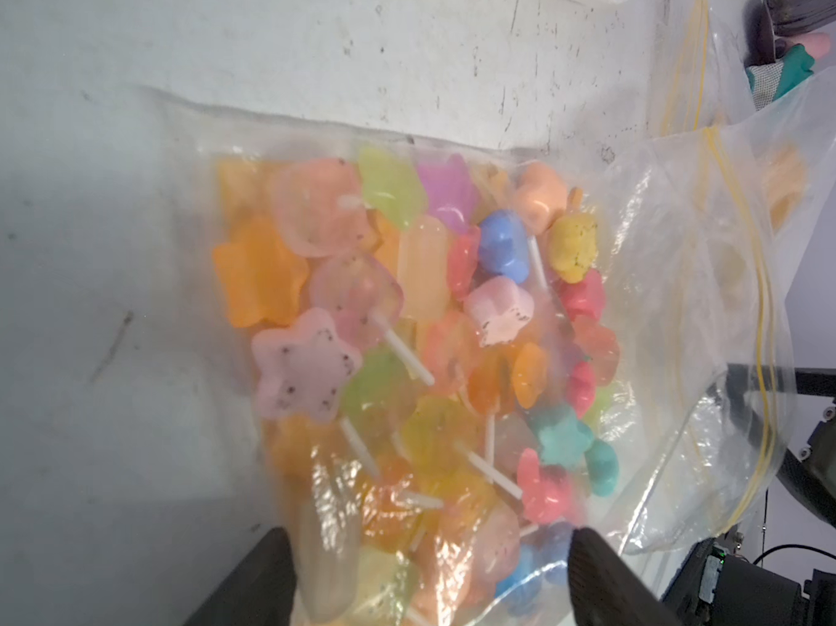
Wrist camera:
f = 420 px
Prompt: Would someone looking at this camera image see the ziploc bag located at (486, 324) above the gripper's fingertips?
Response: yes

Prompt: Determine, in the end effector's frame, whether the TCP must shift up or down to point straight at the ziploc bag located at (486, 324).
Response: up

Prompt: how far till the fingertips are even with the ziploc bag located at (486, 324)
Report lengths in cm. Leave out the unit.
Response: 5.0

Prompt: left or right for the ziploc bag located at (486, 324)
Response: right

